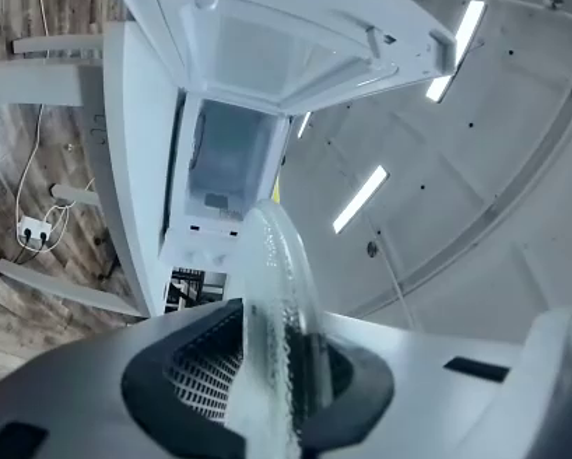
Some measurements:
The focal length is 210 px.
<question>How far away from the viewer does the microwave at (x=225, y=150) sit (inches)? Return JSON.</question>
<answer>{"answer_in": 25.5}</answer>
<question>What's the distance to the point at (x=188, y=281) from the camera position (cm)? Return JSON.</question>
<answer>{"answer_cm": 312.4}</answer>
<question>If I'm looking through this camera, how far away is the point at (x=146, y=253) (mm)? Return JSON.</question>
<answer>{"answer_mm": 354}</answer>
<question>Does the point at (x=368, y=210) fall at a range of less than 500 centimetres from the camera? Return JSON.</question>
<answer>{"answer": true}</answer>
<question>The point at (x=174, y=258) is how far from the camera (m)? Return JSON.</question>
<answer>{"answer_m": 0.477}</answer>
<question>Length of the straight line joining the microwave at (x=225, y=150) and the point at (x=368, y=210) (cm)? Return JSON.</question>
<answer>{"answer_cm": 344.9}</answer>
